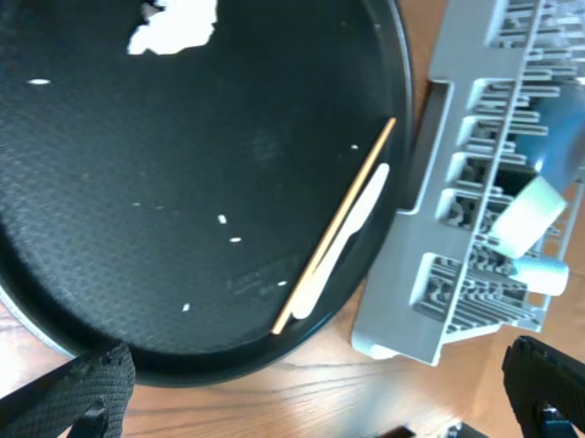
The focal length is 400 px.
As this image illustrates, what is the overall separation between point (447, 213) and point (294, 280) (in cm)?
18.0

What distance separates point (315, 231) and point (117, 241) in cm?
17.2

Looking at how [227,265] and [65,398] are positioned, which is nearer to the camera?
[65,398]

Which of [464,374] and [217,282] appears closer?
[217,282]

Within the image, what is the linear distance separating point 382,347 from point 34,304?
0.33 meters

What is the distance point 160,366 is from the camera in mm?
273

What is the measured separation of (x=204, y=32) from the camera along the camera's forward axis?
0.747ft

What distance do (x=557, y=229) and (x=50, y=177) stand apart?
774 millimetres

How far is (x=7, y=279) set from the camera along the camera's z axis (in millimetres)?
196

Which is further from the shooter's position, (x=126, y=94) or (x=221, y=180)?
(x=221, y=180)

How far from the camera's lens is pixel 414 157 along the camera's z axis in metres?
0.44

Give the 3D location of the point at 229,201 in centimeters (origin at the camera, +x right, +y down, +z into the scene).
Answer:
(-4.5, -1.3, 29.0)

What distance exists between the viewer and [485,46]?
0.39 meters

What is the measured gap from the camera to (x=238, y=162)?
28.7 cm

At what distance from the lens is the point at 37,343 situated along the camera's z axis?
0.23m

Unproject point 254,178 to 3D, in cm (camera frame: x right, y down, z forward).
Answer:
(-2.8, -3.1, 30.0)

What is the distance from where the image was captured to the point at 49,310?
0.712ft
